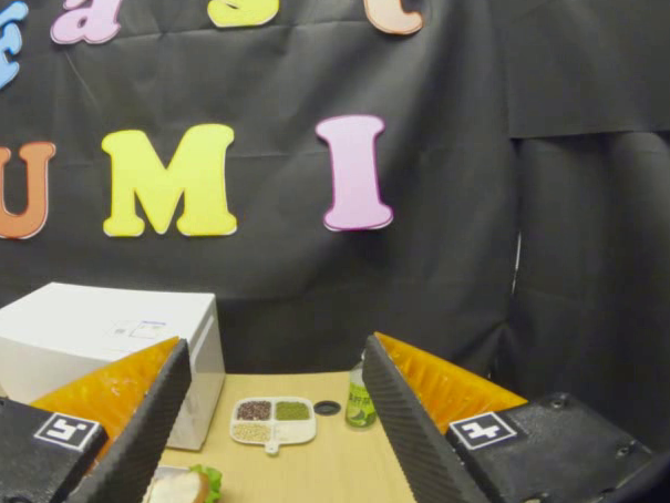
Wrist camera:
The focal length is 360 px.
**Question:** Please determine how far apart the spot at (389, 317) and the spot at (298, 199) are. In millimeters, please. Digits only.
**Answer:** 424

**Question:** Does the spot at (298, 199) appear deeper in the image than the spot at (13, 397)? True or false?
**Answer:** True.

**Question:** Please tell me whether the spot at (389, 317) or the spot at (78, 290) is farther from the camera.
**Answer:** spot at (389, 317)

